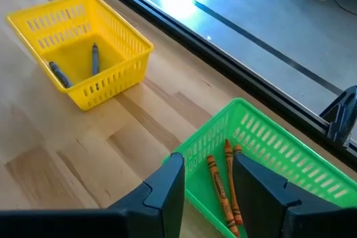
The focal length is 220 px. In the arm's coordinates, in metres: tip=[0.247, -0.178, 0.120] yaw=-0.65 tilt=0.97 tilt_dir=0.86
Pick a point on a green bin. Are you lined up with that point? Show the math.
Green bin: at (290, 166)
Spot straight below the gripper: (195, 205)
Offset right in the picture ≈ 0.101 m
Offset up in the picture ≈ 0.049 m
Picture right, in the arm's axes = (cos(yaw), sin(yaw)) = (cos(-0.65), sin(-0.65)) = (0.796, -0.605)
Picture up, in the arm's axes = (-sin(yaw), cos(yaw)) = (0.605, 0.796)
Move = offset right * picture right + offset up * picture up = 0.101 * (0.796, -0.605) + 0.049 * (0.605, 0.796) = (0.110, -0.022) m
Goal = tip + move = (0.247, -0.178) + (0.110, -0.022) = (0.357, -0.200) m
Length of the move = sqrt(0.110^2 + (-0.022)^2) = 0.112 m
Lined up (within 0.02 m)? 0.112 >= 0.02, so no
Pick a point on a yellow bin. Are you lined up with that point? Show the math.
Yellow bin: at (78, 47)
Spot straight below the gripper: (195, 205)
Offset right in the picture ≈ -0.165 m
Offset up in the picture ≈ 0.229 m
Picture right, in the arm's axes = (cos(yaw), sin(yaw)) = (cos(-0.65), sin(-0.65)) = (0.796, -0.605)
Picture up, in the arm's axes = (-sin(yaw), cos(yaw)) = (0.605, 0.796)
Move = offset right * picture right + offset up * picture up = -0.165 * (0.796, -0.605) + 0.229 * (0.605, 0.796) = (0.007, 0.282) m
Goal = tip + move = (0.247, -0.178) + (0.007, 0.282) = (0.254, 0.104) m
Length of the move = sqrt(0.007^2 + 0.282^2) = 0.282 m
Lined up (within 0.02 m)? 0.282 >= 0.02, so no
